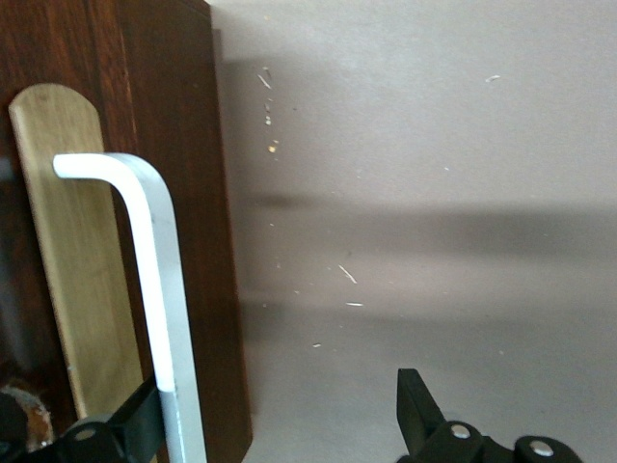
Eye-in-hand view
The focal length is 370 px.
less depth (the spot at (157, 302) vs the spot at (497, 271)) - The spot at (157, 302)
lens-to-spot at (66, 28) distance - 13.9 cm
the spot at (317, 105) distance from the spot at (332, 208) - 6.8 cm
